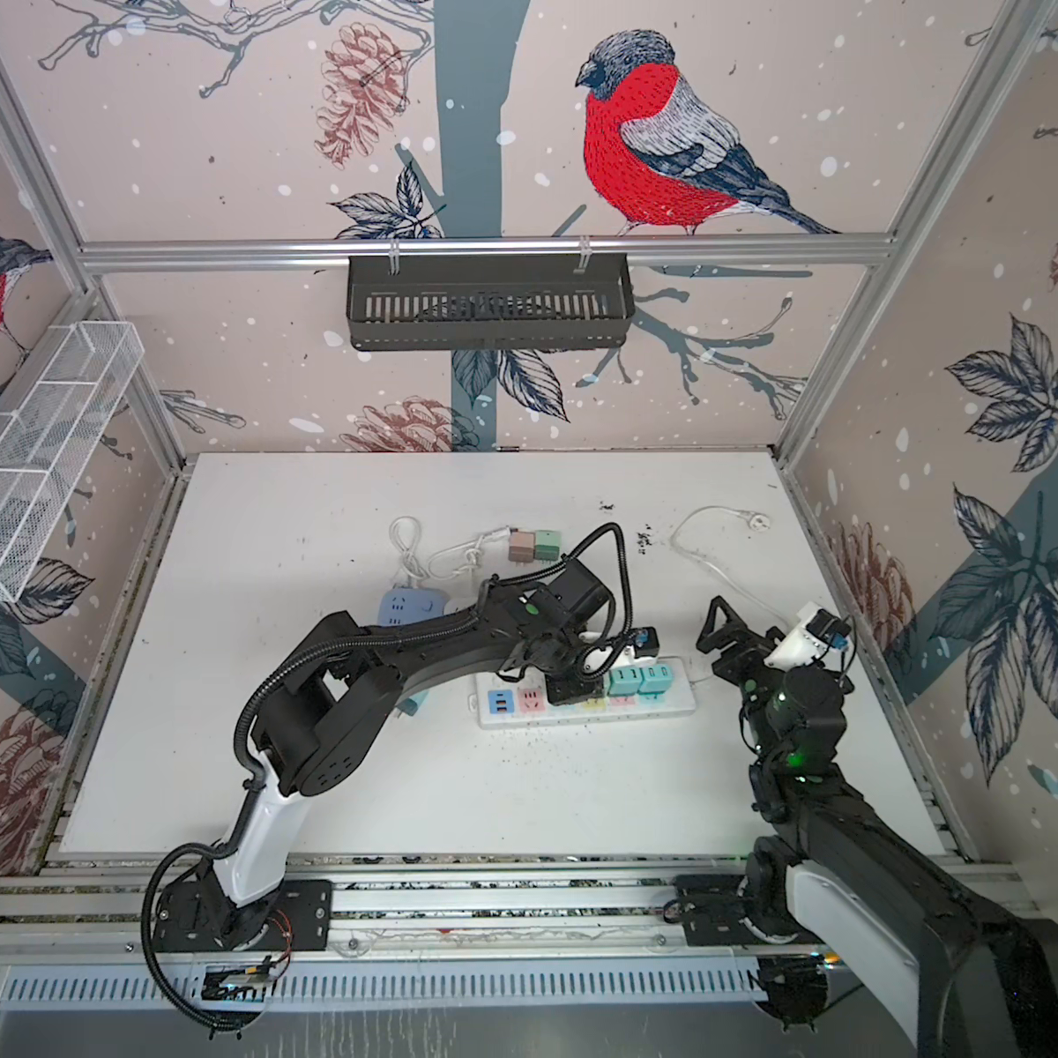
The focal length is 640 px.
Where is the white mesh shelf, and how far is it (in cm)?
(80, 366), 92.6 cm
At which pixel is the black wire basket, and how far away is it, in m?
(448, 303), 1.076 m
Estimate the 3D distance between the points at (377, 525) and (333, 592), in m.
0.149
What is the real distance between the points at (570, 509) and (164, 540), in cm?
72.2
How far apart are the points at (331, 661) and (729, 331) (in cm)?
88.8
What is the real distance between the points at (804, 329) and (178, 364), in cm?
106.7
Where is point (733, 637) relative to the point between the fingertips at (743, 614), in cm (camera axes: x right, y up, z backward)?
-5.2, -1.2, 8.5
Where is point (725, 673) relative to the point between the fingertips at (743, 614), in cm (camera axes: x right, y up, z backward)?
-5.5, -5.9, 7.1
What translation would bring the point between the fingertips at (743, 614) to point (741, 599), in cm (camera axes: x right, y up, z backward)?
7.5, -0.2, -16.9
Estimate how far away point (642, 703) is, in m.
0.887
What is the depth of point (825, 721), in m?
0.628
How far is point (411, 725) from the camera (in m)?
0.907
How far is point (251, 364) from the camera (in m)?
1.122
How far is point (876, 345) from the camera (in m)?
1.012
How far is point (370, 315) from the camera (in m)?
0.948
